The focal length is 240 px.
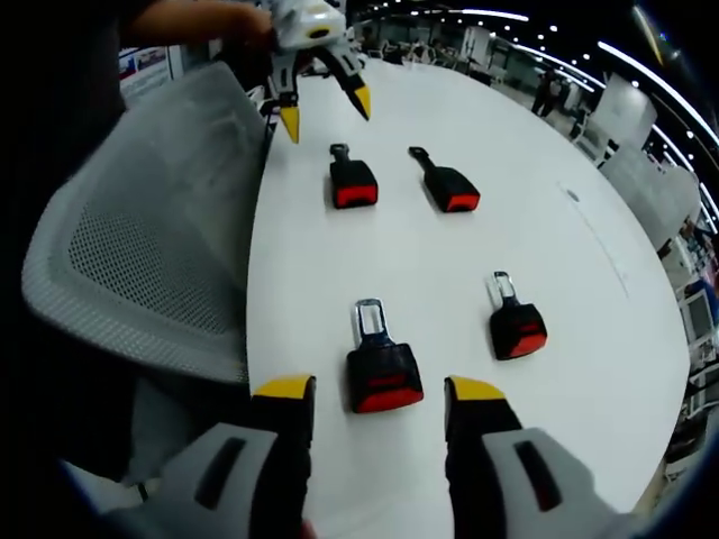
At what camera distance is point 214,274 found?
0.626 feet

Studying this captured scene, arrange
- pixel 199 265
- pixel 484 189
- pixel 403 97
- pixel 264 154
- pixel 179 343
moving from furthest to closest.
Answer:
1. pixel 403 97
2. pixel 264 154
3. pixel 484 189
4. pixel 199 265
5. pixel 179 343

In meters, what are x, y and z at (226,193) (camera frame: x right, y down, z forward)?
(-0.170, -0.097, 0.238)

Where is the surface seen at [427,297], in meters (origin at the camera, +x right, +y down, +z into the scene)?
(0.054, 0.020, 0.208)

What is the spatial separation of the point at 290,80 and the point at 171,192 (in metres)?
0.186

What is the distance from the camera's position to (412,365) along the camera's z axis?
0.499 feet

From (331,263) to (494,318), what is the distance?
6.25 inches

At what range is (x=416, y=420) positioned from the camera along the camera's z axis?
152 mm

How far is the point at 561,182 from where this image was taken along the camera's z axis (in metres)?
0.386

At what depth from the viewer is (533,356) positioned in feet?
0.594

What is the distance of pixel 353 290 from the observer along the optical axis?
0.678 ft

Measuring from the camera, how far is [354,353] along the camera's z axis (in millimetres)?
159

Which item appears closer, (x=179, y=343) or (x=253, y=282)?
(x=179, y=343)

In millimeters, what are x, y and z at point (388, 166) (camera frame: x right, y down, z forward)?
(29, -153, 312)

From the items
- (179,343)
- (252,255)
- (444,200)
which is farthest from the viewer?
(444,200)

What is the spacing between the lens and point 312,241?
9.12 inches

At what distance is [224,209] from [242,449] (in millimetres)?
256

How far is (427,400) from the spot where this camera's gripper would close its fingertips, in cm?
6.5

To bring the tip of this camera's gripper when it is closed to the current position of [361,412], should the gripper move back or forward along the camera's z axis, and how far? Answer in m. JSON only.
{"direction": "forward", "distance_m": 0.020}

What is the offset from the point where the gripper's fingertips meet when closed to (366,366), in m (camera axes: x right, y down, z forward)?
(-0.004, 0.000, 0.025)

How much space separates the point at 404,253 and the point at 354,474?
0.202 meters

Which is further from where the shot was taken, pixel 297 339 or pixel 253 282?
pixel 253 282

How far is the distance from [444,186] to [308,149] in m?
0.215

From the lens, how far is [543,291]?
221mm

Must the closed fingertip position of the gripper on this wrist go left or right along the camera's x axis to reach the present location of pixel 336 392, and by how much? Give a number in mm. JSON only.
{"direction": "left", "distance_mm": 27}

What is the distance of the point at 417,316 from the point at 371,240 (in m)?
0.088

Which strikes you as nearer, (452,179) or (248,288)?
(248,288)
